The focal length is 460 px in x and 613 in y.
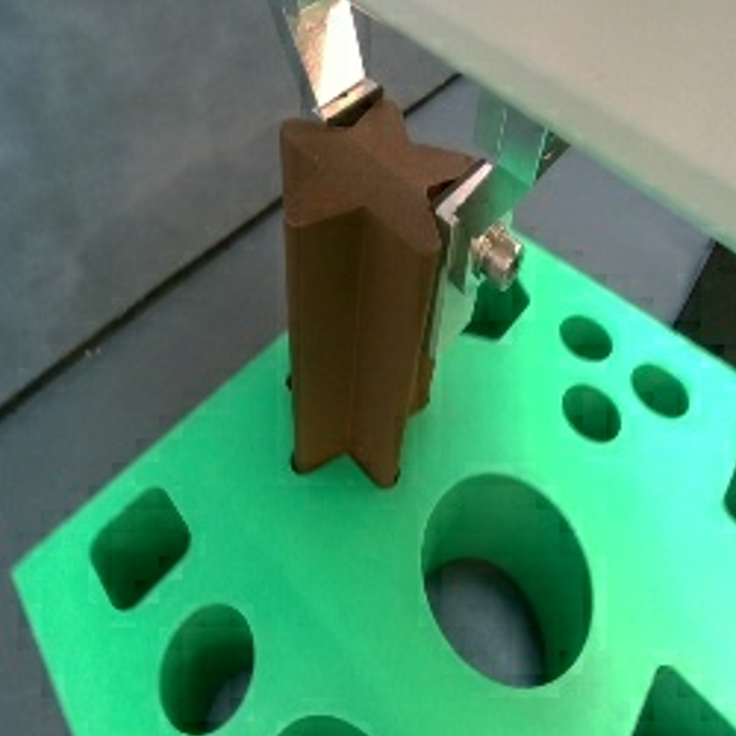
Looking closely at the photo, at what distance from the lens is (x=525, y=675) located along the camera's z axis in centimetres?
17.6

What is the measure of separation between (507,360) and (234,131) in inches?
9.14

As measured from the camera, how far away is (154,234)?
0.942ft

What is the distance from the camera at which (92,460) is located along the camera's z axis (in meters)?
0.227

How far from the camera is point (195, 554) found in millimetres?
149

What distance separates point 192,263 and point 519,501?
236 millimetres

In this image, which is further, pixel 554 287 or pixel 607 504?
pixel 554 287

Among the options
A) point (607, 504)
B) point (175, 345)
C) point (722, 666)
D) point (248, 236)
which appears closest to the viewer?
point (722, 666)

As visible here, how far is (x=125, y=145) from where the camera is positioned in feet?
0.910

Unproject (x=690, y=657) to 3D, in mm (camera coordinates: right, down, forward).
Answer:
(93, 63, 133)

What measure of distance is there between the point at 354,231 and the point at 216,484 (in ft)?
0.294

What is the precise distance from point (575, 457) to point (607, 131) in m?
0.123

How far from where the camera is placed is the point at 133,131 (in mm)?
280

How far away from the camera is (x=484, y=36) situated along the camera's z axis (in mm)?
71

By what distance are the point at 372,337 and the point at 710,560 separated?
4.83 inches

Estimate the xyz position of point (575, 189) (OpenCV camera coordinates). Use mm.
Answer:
(160, -103, 357)

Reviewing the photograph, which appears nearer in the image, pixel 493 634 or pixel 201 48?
pixel 493 634

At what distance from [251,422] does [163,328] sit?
13.1 centimetres

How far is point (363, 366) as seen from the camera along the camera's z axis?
0.137 metres

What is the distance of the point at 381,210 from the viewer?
0.111m

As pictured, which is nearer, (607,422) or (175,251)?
(607,422)

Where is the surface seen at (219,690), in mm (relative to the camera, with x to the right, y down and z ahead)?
(-55, 89, 167)

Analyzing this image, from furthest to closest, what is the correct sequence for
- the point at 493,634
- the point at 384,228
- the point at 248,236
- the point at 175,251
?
the point at 248,236, the point at 175,251, the point at 493,634, the point at 384,228
